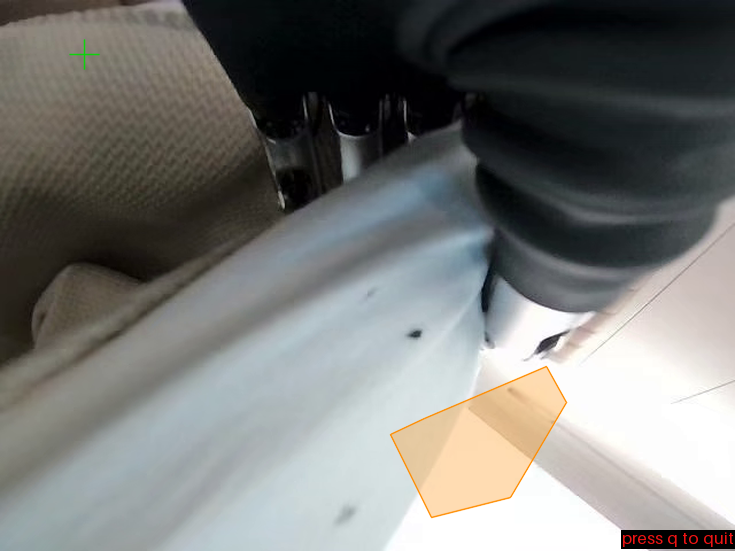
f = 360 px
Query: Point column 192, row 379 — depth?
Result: The camera is 8.6cm from point column 192, row 379.
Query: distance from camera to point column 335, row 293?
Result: Roughly 9.5cm.
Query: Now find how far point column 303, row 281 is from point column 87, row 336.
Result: Approximately 5.4cm.
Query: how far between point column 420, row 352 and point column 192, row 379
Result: It comes to 6.4cm.
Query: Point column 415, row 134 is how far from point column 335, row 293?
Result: It's about 5.6cm.
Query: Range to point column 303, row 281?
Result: Somewhere near 9.5cm.
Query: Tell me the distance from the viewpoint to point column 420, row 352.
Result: That's 11.3cm.
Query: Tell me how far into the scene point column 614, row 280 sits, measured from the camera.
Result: Roughly 8.4cm.
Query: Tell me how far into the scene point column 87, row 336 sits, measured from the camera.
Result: Depth: 8.8cm.
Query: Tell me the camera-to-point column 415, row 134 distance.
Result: I'd estimate 11.0cm.
